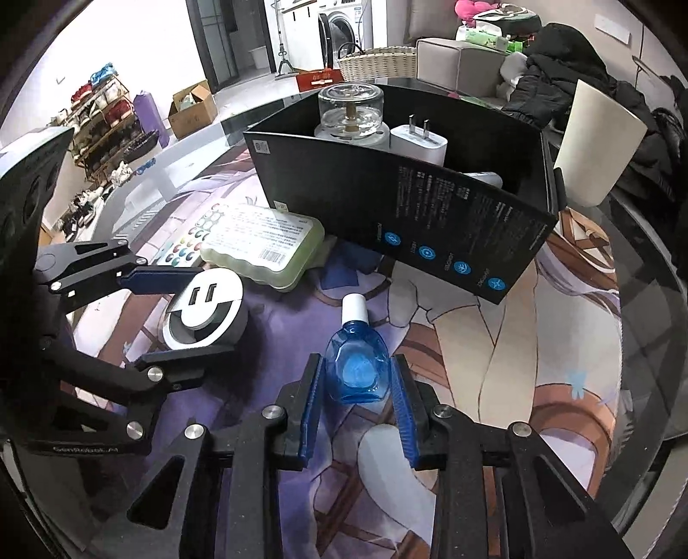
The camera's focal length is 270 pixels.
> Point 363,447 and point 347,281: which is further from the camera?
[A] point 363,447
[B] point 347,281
B
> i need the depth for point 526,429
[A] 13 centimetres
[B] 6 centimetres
B
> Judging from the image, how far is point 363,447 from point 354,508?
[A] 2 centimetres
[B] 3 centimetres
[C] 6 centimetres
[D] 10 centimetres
B
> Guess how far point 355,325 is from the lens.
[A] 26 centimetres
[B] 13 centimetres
B
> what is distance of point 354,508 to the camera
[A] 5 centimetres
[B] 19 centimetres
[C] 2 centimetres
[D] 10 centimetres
D
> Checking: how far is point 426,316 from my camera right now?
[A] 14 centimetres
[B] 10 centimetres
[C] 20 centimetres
A
